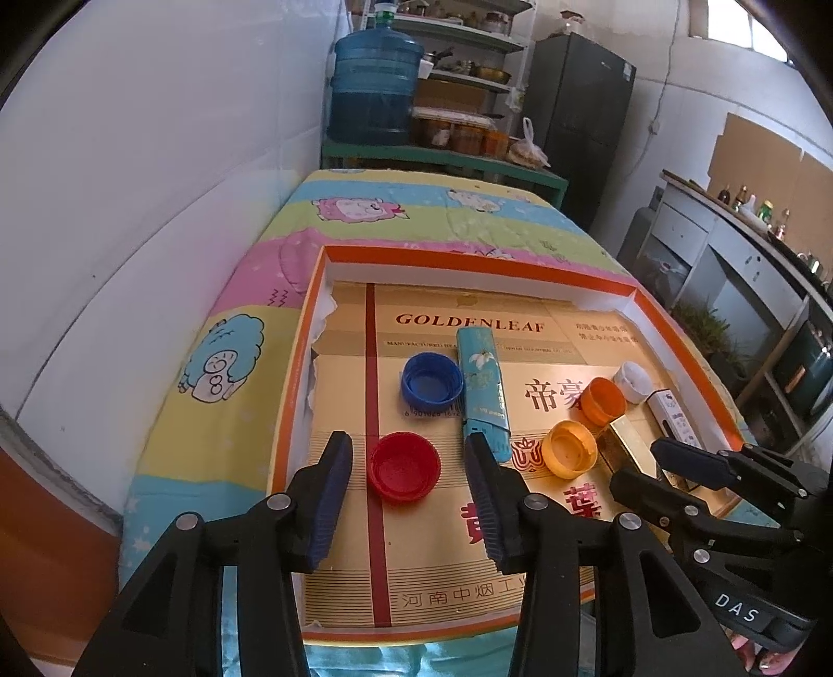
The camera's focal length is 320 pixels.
Q: I need the width of the blue cap at (432,377). Round it.
A: about 3 cm
Q: open gripper how much for the red bottle cap at (403,466)? Round it.
A: about 3 cm
Q: Is the red bottle cap at (403,466) farther from the camera than the blue cap at (432,377), or is it the other way around?
A: the blue cap
